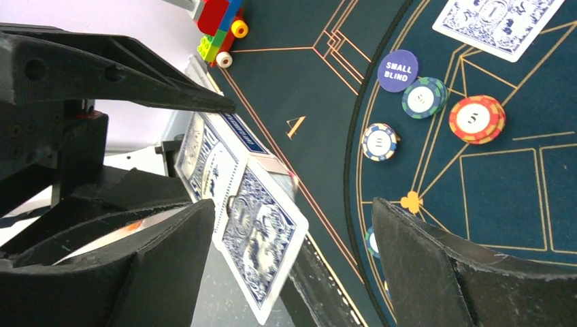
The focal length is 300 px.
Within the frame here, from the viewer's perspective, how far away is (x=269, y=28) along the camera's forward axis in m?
0.487

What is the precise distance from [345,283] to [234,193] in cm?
29.7

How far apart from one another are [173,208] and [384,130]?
23.4 centimetres

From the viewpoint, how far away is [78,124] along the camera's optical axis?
6.38 inches

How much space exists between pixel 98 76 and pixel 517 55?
321mm

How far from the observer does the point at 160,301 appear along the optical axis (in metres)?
0.089

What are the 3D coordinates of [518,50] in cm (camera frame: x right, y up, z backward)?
(20.1, 10.4, -26.1)

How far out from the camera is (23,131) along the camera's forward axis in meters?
0.125

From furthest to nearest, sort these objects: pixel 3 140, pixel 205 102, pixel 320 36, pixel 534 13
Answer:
1. pixel 320 36
2. pixel 534 13
3. pixel 205 102
4. pixel 3 140

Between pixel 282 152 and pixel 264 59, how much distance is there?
0.161m

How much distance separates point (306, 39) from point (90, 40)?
33.5 cm

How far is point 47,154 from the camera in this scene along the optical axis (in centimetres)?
14.2

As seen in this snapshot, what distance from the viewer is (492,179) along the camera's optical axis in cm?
27.8

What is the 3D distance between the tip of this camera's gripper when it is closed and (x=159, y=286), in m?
0.072

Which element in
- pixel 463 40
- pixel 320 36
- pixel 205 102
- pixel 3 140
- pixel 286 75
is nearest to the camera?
pixel 3 140

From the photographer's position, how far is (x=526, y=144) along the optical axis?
0.853 feet

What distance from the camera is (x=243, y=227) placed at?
0.507 feet

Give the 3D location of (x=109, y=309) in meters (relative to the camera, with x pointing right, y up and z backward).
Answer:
(-0.041, -0.031, -0.064)

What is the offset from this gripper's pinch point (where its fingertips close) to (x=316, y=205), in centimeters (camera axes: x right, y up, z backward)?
(3.5, -2.9, -28.0)

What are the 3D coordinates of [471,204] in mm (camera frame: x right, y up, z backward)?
(176, -37, -291)

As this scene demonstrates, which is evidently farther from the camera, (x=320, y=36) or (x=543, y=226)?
(x=320, y=36)

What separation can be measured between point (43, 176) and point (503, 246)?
1.164 feet

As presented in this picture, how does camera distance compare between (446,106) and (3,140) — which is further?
(446,106)

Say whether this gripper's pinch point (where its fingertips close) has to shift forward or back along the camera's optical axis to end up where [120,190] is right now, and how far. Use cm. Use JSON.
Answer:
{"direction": "forward", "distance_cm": 3.8}

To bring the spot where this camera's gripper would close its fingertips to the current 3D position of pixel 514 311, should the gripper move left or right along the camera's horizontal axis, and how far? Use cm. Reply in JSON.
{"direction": "right", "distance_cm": 4.4}

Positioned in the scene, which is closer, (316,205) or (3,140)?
(3,140)

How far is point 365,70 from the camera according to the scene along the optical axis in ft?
1.210
